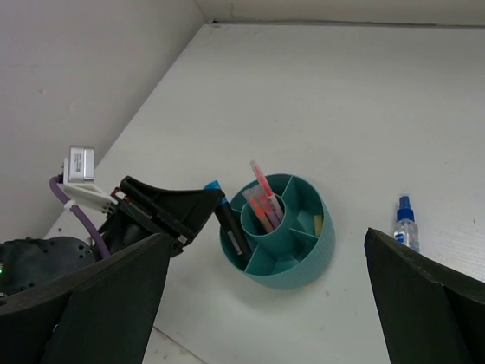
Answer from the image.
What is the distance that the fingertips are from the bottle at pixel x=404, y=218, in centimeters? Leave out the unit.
35.9
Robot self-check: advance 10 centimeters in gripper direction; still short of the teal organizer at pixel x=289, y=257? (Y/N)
Y.
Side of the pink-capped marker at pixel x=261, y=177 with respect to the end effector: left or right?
left
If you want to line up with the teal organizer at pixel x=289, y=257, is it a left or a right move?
right
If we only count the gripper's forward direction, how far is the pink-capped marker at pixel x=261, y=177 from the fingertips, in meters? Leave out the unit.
0.207
